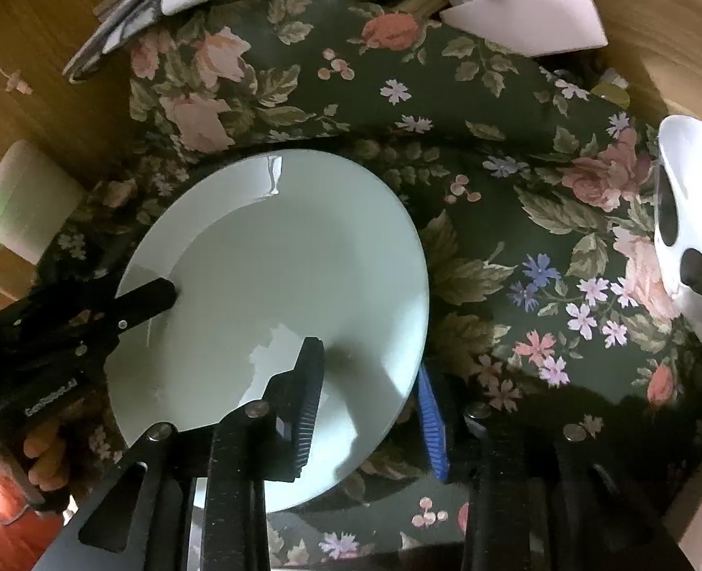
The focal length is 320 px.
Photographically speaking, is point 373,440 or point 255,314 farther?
point 255,314

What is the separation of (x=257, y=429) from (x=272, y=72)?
0.443 ft

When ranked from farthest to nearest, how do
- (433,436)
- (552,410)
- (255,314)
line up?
(255,314), (552,410), (433,436)

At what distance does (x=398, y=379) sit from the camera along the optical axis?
0.365 feet

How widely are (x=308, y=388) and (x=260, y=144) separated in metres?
0.14

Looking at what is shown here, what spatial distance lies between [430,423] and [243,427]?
5.0 cm

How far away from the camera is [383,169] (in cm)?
16.9

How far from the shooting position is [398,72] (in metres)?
0.10

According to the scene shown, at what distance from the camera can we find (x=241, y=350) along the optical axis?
0.14m

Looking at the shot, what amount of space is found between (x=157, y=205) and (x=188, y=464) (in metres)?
0.23

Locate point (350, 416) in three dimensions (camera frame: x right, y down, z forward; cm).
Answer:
(-0.1, 5.0, 11.6)

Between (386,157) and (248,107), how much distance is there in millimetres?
79

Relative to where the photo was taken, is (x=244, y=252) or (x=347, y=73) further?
(x=244, y=252)

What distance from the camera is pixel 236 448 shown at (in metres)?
0.07

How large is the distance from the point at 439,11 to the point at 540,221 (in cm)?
11.0

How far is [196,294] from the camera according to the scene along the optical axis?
16.5cm

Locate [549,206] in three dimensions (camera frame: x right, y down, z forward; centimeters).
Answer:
(9.5, -3.7, 13.2)

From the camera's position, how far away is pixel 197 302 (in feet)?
0.53

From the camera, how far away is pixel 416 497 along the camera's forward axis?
106 mm

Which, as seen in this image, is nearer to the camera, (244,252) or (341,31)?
(341,31)

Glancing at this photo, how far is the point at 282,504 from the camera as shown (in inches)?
4.13

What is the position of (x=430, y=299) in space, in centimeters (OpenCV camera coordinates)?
(3.3, 0.6, 13.5)

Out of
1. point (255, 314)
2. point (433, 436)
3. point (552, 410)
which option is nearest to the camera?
point (433, 436)
